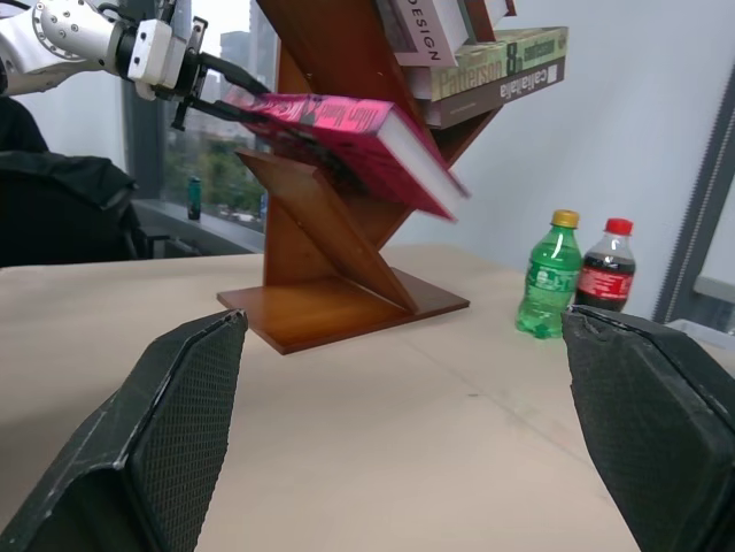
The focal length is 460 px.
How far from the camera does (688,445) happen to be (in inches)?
2.42

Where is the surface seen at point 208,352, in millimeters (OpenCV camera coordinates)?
(-27, 14, 81)

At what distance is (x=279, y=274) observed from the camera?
0.609 metres

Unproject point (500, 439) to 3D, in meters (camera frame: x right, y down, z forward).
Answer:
(0.109, 0.127, 0.352)

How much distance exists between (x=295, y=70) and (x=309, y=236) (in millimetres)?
201

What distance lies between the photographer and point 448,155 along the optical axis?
20.50 inches

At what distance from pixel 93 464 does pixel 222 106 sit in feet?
1.503

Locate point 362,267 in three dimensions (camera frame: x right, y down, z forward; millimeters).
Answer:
(3, -11, 550)

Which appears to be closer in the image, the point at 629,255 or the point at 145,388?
the point at 145,388

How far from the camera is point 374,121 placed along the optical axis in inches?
13.90

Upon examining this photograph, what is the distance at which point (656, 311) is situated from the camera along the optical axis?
789mm

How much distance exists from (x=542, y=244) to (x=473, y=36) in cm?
24.5

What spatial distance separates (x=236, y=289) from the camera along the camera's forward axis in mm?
597

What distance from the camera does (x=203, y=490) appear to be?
7.6cm

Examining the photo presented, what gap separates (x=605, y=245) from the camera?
1.711 ft

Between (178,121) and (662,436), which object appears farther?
(178,121)

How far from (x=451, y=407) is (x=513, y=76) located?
359mm

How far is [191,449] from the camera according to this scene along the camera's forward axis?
7.2 centimetres

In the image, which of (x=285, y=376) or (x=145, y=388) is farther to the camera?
(x=285, y=376)

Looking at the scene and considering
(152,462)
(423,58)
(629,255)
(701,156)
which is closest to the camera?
(152,462)

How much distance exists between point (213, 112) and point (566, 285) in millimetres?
427

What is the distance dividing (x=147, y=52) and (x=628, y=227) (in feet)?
1.721

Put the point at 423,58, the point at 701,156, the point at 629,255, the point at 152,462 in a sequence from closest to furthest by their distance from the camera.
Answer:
1. the point at 152,462
2. the point at 423,58
3. the point at 629,255
4. the point at 701,156
